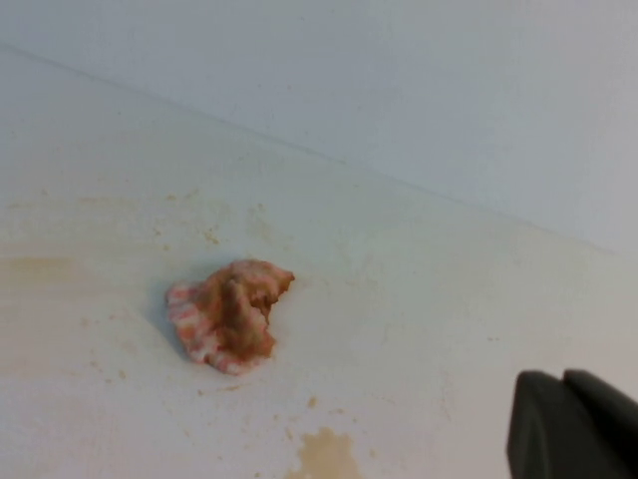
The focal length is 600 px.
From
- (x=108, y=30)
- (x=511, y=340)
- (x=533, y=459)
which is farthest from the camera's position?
(x=108, y=30)

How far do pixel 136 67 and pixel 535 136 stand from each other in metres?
0.39

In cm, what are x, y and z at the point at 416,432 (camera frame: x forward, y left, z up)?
(39.4, -6.8, -12.1)

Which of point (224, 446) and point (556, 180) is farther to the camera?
point (556, 180)

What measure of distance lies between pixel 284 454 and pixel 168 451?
6.8 cm

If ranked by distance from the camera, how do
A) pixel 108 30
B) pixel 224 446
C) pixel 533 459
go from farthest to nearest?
pixel 108 30 > pixel 224 446 > pixel 533 459

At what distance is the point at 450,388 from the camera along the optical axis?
1.389 ft

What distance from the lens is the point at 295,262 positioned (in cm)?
48.5

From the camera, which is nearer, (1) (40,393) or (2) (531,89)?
(1) (40,393)

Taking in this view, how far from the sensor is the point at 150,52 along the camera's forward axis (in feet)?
1.98

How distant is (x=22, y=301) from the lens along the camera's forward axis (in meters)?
0.42

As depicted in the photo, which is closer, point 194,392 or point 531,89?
point 194,392

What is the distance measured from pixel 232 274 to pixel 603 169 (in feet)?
1.11

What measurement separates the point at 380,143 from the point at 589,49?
0.19 metres

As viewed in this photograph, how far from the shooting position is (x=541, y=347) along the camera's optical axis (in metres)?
0.47

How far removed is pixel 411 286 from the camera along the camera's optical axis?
1.601 feet

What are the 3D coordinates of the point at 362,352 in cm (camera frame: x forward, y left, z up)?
(43.2, -3.7, -7.6)

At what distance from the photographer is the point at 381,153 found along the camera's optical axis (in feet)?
1.91

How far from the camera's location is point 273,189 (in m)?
0.55

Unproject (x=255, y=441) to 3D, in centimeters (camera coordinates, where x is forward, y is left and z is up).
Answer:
(36.9, 3.4, -11.9)

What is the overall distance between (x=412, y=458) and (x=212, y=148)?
33.9cm

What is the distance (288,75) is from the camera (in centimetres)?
57.2

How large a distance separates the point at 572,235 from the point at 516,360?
0.18m
